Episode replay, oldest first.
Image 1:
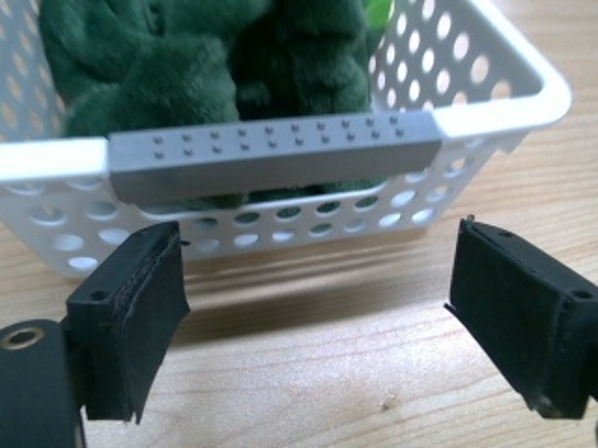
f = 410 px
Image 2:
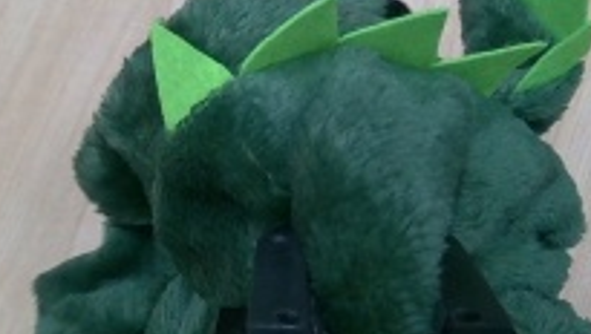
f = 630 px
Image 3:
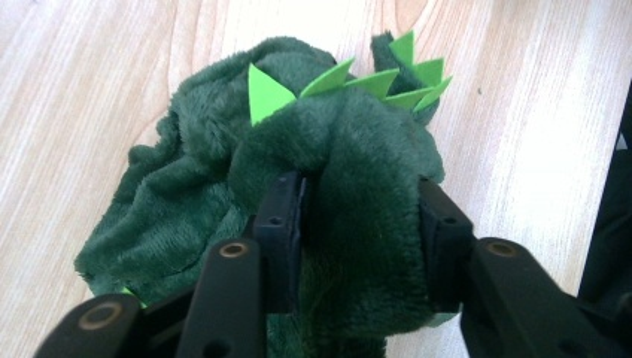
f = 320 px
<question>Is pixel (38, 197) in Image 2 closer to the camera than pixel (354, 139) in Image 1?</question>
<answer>no</answer>
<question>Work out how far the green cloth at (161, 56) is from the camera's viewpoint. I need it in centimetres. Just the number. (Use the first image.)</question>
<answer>10.2</answer>
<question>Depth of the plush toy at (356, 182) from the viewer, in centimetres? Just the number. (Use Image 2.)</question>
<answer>7.8</answer>
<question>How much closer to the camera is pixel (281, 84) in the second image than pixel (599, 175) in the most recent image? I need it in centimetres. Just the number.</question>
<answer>9.2</answer>
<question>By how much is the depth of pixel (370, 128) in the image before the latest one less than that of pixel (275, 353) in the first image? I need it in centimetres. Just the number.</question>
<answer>6.1</answer>
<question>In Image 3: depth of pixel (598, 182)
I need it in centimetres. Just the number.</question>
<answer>18.0</answer>
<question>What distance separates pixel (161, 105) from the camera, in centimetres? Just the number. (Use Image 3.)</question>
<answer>18.4</answer>
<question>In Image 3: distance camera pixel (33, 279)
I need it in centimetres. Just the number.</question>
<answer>17.8</answer>
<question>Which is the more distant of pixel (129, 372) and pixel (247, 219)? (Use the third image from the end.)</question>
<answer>pixel (247, 219)</answer>
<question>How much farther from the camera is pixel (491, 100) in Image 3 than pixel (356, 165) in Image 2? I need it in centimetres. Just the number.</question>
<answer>10.5</answer>
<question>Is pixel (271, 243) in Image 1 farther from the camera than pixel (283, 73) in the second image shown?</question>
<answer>yes</answer>
